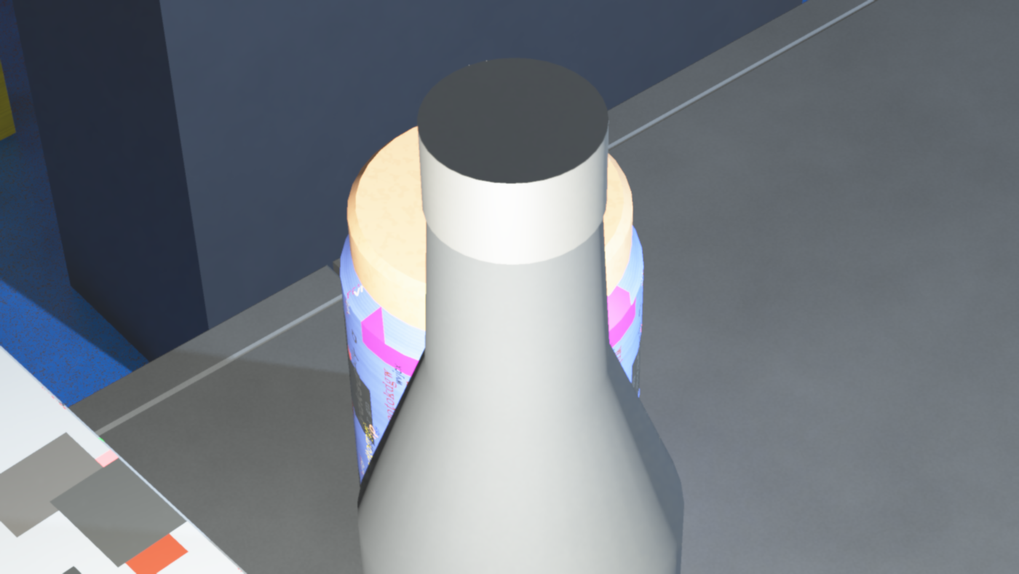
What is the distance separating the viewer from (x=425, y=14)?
2346 millimetres

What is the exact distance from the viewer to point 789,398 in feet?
2.126

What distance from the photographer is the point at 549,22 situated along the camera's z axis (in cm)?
248.4

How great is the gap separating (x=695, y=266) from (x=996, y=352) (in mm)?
87

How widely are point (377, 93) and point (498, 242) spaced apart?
1.998 m

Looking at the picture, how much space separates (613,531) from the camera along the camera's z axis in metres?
0.421

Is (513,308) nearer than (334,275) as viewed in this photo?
Yes

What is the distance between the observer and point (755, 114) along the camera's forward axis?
0.729 m

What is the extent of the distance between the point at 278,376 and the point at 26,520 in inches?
5.85

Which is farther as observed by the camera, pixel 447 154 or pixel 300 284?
pixel 300 284

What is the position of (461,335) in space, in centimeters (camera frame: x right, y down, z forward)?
(-0.8, 0.8, 39.6)

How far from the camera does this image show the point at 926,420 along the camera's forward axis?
0.642 metres

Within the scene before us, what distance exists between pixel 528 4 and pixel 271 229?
0.349 meters

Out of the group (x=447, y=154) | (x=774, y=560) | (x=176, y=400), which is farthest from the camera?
(x=176, y=400)

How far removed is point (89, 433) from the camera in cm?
53.3

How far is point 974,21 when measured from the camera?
0.759 meters

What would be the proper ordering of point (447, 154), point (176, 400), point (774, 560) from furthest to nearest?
point (176, 400) > point (774, 560) > point (447, 154)

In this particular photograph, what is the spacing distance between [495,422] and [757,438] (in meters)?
0.242

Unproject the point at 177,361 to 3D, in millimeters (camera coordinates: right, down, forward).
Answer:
(-90, 20, 661)

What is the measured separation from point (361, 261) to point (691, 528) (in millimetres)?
127

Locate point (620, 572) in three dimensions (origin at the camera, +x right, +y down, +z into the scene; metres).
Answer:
(0.019, 0.050, 0.425)

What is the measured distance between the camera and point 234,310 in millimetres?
2398

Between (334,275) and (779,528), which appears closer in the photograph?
(779,528)
